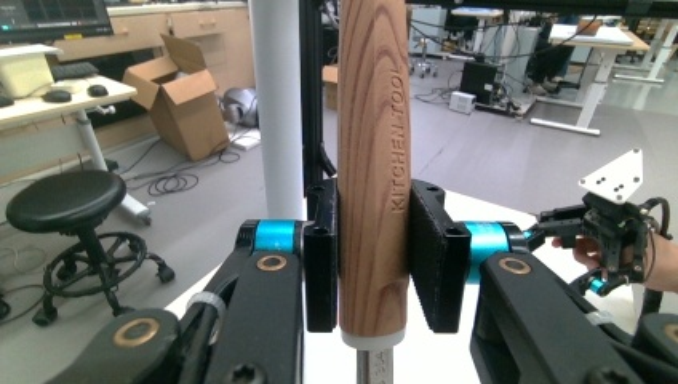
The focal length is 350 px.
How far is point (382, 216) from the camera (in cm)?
9.0
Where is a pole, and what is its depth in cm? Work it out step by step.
Location: (275, 104)
Edges: (258, 110), (301, 108)
Size in the image = √((301 - 258)² + (110 - 108)²) = 43 px
Physical size ≈ 1.9 cm
Distance = focal length × physical size / size in the image = 350 × 1.9 / 43 = 15.5 cm
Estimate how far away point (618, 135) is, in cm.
302.9
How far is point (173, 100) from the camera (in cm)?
189.9
